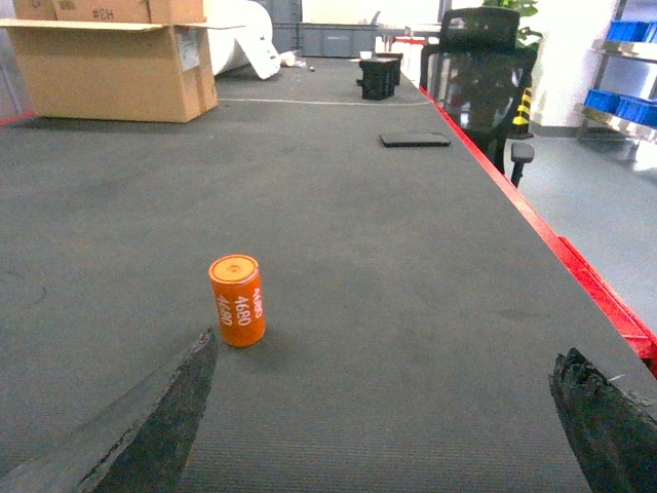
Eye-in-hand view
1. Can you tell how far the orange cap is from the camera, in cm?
Depth: 37.1 centimeters.
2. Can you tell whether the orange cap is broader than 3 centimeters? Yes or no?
yes
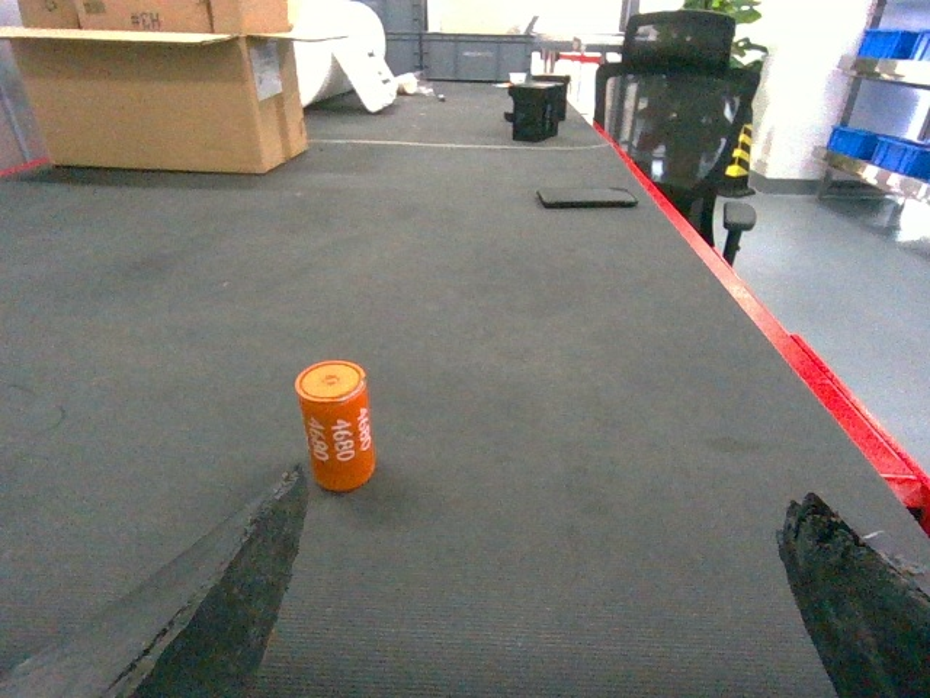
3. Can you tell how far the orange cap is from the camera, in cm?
Depth: 37.0 centimeters.
